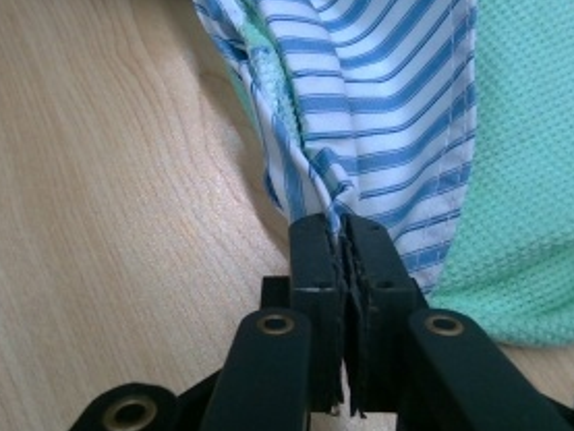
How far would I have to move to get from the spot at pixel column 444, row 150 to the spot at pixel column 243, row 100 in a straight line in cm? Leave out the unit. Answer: 6.1
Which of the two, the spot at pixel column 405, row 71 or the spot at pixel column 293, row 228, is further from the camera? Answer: spot at pixel column 405, row 71
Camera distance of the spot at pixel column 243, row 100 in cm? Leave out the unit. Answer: 13.5
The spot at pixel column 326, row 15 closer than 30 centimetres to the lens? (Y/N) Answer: Y
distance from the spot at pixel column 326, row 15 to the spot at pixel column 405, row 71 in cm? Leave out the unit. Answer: 3.9
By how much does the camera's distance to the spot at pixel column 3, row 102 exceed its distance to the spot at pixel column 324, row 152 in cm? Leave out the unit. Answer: 3.3
